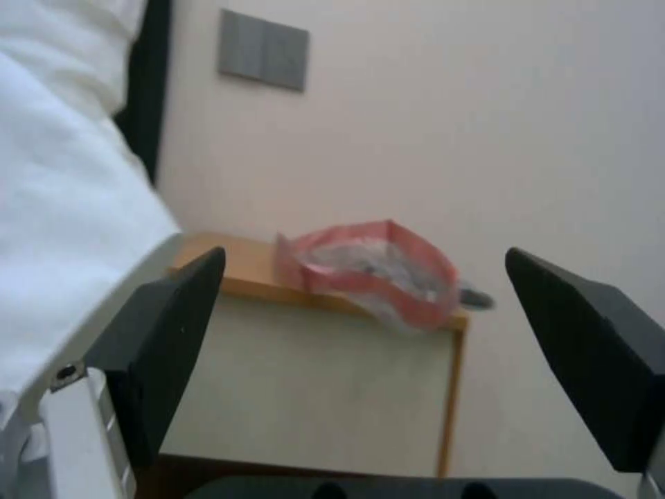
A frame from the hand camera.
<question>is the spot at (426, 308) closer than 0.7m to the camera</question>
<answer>Yes</answer>
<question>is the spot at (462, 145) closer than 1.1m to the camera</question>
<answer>Yes</answer>
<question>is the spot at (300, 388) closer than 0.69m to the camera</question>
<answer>Yes</answer>
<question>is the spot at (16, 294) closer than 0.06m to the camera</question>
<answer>No</answer>
